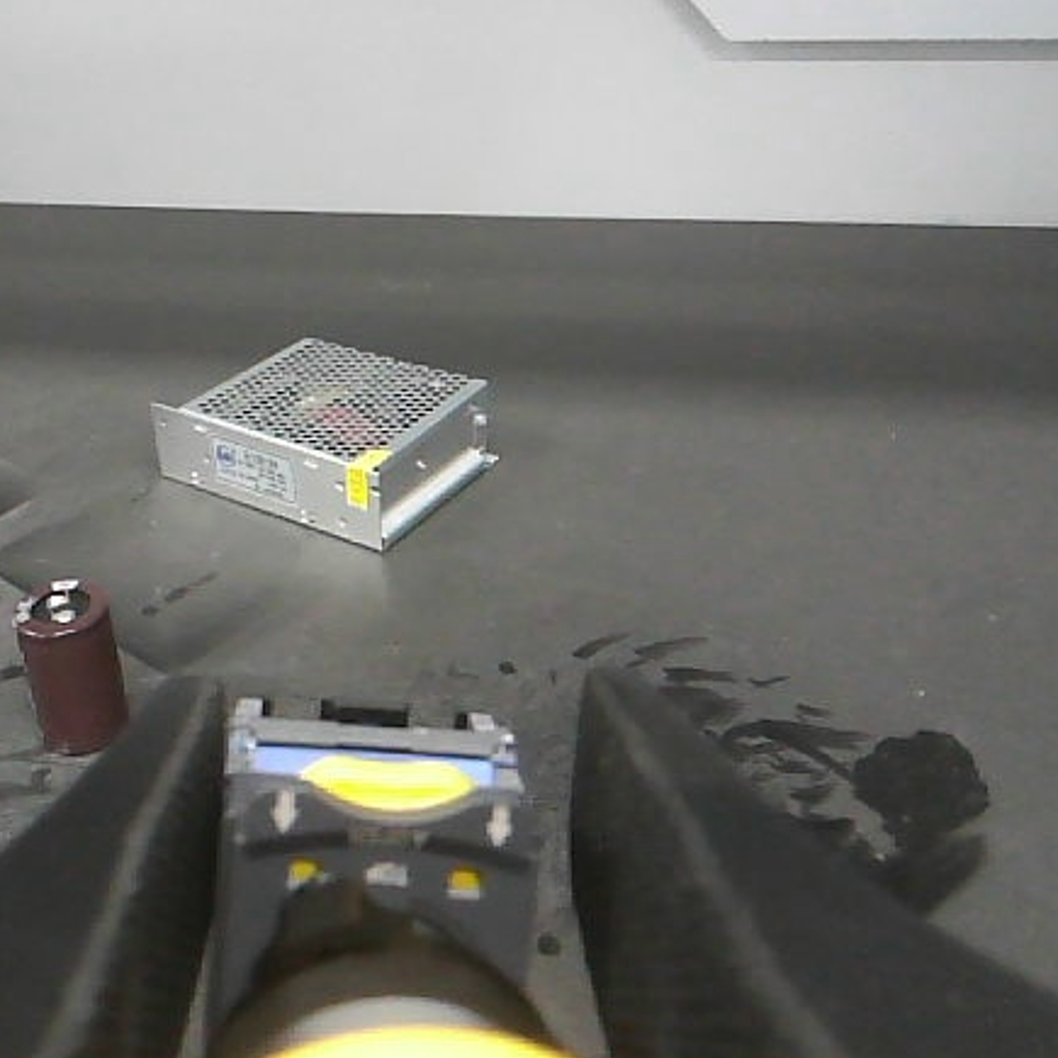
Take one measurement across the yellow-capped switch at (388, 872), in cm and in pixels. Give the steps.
True size ≈ 2.6 cm
Edges: (218, 861), (536, 883)
Size in the image = √((536 - 218)² + (883 - 861)²) = 319 px
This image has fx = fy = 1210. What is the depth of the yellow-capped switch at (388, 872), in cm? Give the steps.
Depth = focal length · true size / size in the image = 1210 · 2.6 / 319 = 9.9 cm
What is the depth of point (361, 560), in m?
0.506
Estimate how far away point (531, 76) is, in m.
0.867
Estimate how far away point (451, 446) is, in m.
0.550
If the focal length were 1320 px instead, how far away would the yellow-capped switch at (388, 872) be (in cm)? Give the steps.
Depth = focal length · true size / size in the image = 1320 · 2.6 / 319 = 10.8 cm
